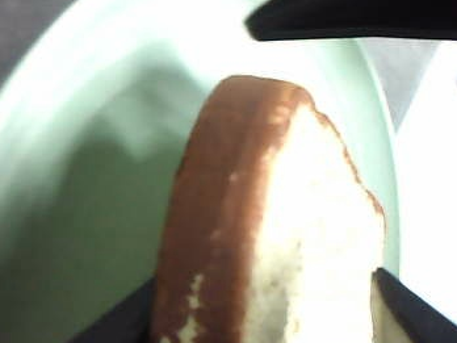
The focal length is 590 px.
### State the distance between the gripper fingertips and the bread at pixel (263,288).
1: 0.031 metres
2: 0.013 metres
3: 0.020 metres
4: 0.009 metres
1: 0.031 metres

